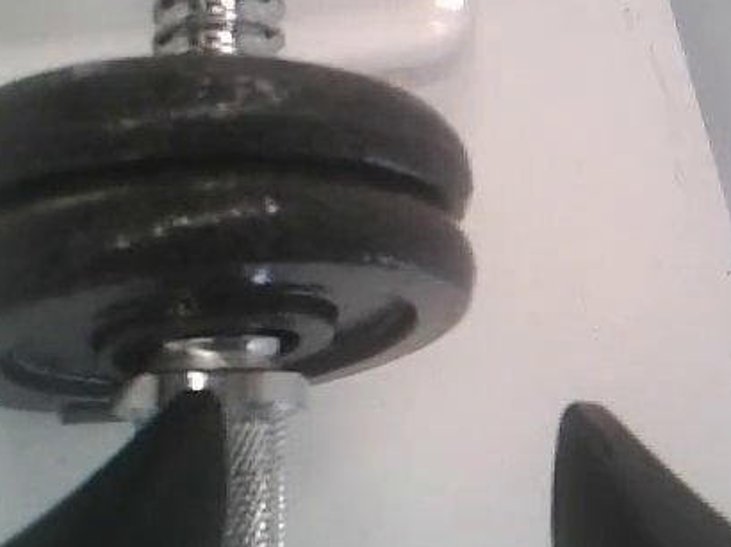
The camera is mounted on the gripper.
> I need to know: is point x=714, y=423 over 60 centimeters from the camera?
no
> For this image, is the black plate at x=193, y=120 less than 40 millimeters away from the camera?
no
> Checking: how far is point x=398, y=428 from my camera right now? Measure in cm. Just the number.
23.4
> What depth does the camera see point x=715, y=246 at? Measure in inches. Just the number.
14.3
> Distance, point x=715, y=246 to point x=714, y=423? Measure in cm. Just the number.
7.5
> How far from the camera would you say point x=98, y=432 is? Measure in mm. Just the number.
183
